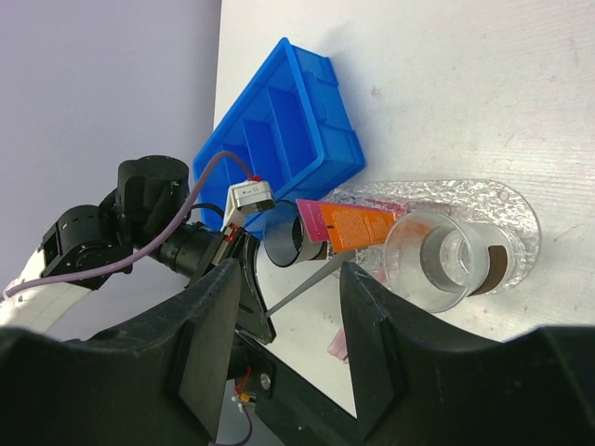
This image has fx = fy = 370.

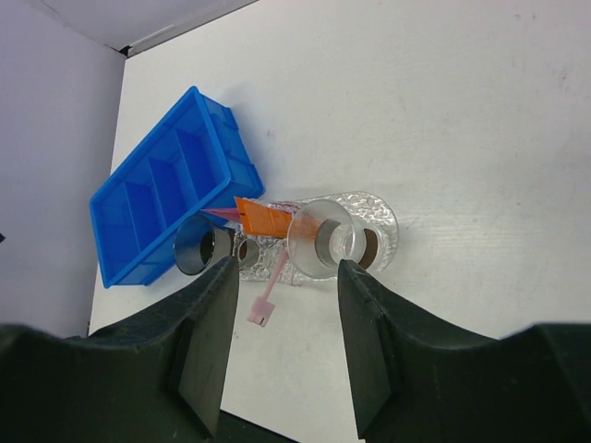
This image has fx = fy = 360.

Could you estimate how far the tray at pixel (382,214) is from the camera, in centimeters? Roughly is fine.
46 cm
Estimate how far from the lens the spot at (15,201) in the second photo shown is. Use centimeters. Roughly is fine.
75 cm
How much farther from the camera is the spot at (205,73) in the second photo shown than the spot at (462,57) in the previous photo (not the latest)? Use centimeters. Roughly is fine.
32 cm
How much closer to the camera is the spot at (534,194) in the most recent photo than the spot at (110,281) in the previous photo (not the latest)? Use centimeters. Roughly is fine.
45 cm
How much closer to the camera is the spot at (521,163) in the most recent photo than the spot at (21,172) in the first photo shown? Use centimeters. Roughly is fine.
31 cm
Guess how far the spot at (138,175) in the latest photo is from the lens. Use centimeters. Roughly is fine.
70 cm
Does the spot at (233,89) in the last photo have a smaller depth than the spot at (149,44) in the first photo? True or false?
True
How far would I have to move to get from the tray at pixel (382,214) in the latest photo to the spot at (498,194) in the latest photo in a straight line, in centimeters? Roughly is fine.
13 cm
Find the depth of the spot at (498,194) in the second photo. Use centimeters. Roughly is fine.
39 cm
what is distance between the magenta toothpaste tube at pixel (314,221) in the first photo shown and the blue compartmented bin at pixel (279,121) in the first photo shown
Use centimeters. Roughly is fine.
25 cm
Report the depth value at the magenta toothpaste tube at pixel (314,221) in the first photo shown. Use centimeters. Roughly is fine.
35 cm
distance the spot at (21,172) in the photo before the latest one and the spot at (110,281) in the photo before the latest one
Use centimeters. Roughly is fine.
28 cm
